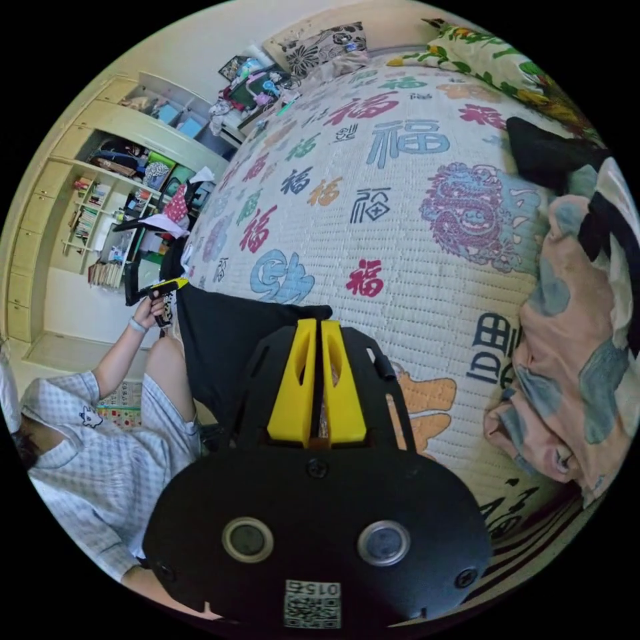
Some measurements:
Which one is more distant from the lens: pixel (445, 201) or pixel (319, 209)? Looks like pixel (319, 209).
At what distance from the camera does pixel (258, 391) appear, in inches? The depth is 2.8in.
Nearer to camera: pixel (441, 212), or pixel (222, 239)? Pixel (441, 212) sits closer.
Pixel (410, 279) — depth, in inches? Around 7.2in.
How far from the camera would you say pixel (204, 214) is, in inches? It's roughly 28.0in from the lens.
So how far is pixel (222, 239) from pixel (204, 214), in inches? ~18.1in
